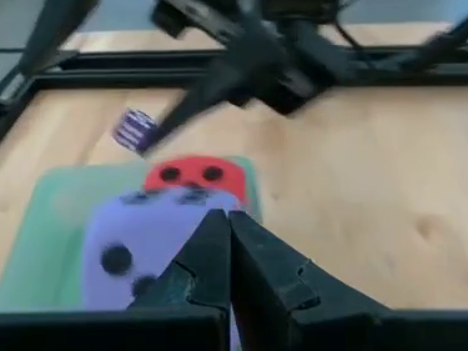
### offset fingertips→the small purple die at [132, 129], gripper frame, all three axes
36 mm to the left, 3 mm up, 82 mm forward

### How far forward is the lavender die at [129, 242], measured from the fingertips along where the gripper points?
approximately 71 mm

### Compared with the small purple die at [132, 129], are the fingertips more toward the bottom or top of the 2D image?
bottom

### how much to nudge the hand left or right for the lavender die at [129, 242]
39 mm to the left

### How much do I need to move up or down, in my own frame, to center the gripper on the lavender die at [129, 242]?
51 mm down

